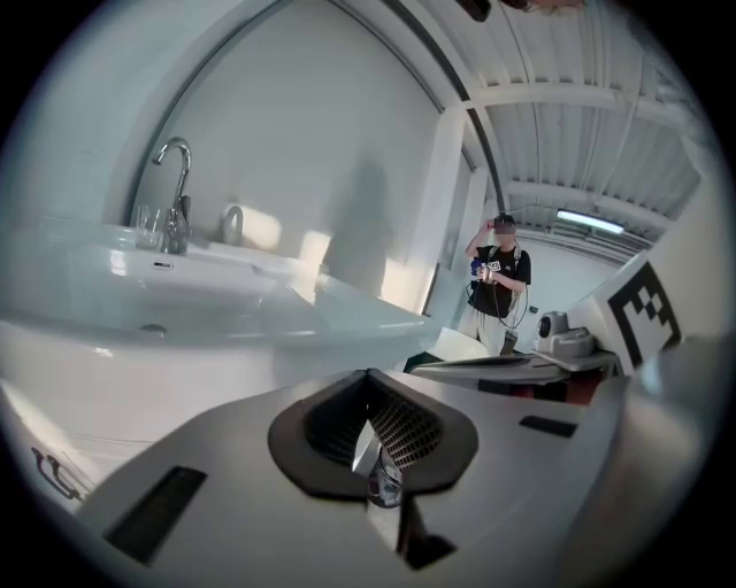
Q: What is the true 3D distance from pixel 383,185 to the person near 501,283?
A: approximately 113 cm
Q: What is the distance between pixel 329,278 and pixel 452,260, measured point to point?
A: approximately 191 cm
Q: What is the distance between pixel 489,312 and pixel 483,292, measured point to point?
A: approximately 18 cm
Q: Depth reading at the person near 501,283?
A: approximately 113 cm
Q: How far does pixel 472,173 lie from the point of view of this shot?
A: approximately 188 cm
